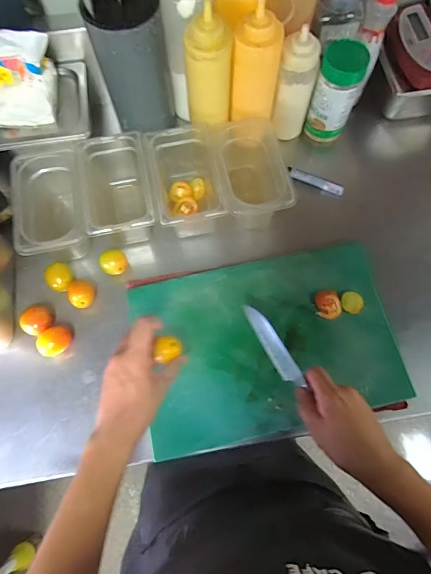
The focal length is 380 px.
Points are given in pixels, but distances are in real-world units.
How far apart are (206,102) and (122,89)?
0.13 m

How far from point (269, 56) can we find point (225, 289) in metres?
0.35

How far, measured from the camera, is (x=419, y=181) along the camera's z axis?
759mm

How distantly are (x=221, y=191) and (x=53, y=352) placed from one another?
35.1 centimetres

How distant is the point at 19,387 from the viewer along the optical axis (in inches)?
22.32

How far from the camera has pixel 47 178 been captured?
0.64 m

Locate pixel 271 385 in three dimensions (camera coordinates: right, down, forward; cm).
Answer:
(8.3, 14.7, 56.6)

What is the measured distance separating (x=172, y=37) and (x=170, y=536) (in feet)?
2.35

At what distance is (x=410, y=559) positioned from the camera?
35.7 centimetres

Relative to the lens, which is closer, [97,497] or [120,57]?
[97,497]

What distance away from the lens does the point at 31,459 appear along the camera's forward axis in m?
0.54

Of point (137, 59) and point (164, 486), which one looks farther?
point (164, 486)

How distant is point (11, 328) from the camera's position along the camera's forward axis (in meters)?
0.58

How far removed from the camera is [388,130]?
75.8 cm

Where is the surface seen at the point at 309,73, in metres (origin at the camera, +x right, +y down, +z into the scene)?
(0.149, -0.339, 0.597)

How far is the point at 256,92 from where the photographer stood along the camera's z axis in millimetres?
601

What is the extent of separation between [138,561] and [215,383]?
243 millimetres

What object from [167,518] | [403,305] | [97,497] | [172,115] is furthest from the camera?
[172,115]

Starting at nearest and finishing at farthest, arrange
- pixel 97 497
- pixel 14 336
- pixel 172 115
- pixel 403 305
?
pixel 97 497, pixel 14 336, pixel 403 305, pixel 172 115

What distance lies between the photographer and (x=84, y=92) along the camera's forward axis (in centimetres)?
63.8

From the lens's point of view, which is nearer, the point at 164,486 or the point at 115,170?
the point at 164,486

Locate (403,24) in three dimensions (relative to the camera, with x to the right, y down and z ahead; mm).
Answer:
(321, -449, 645)

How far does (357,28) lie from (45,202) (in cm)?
58.8
